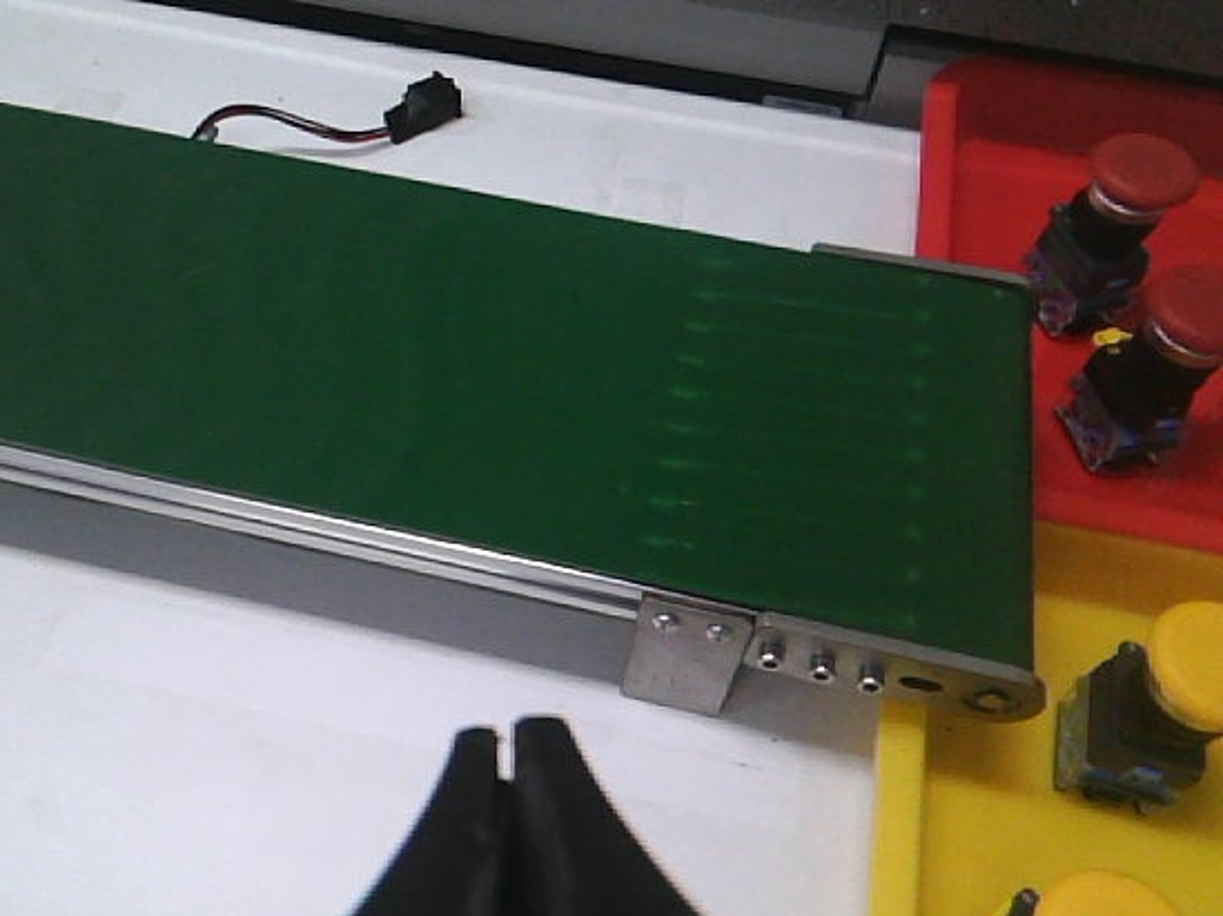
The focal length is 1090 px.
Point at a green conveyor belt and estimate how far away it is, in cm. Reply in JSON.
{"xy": [671, 411], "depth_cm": 35.3}
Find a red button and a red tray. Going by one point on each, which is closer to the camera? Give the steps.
Red button: pixel (1146, 172), depth ≈ 40.3 cm
Red tray: pixel (1012, 128), depth ≈ 51.8 cm
Depths: 40.3 < 51.8
Closer: red button
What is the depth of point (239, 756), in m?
0.364
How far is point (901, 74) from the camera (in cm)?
52.8
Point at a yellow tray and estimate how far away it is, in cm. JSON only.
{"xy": [979, 825], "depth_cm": 34.9}
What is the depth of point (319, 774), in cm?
36.0
